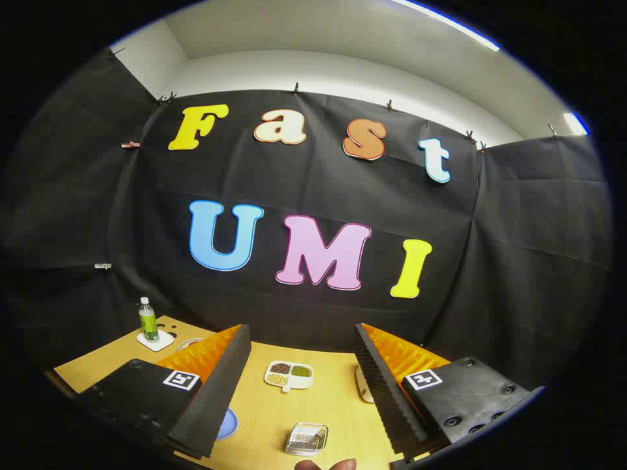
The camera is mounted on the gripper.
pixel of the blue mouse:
No blue mouse in this image.
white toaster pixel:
No white toaster in view.
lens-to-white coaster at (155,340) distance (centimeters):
56.6
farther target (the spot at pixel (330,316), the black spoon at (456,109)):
No black spoon visible.
